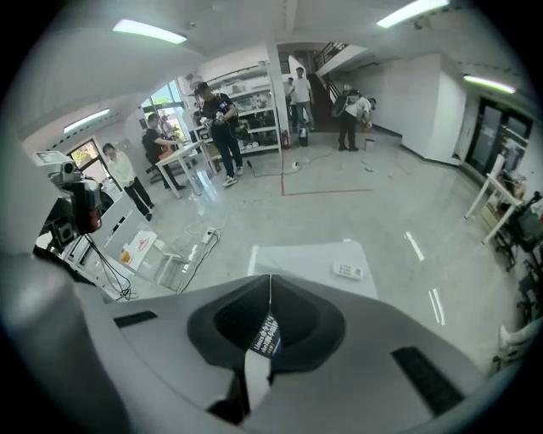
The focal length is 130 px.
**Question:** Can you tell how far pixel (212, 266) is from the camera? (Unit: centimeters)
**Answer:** That's 105.4 centimeters.

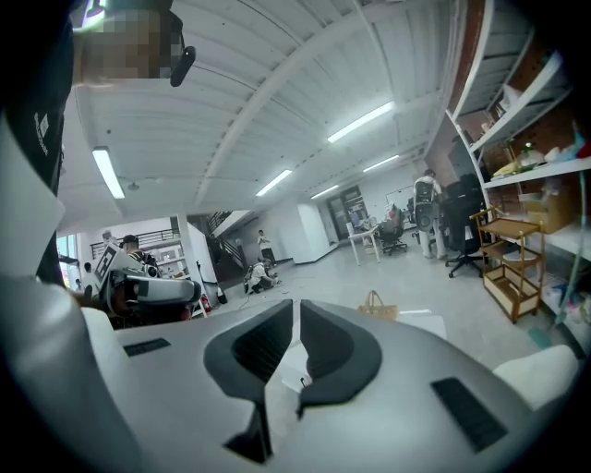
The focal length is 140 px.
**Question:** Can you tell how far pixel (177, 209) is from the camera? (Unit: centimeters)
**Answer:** That's 301.5 centimeters.

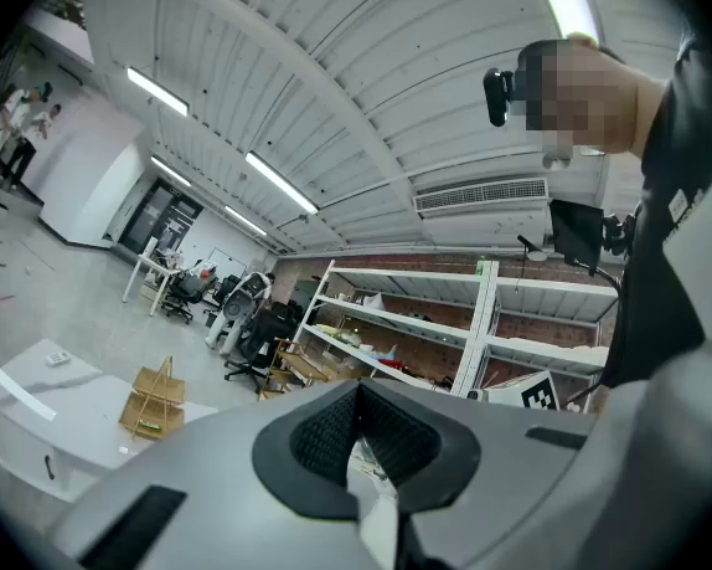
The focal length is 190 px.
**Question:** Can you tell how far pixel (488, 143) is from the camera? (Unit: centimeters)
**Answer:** That's 114.7 centimeters.

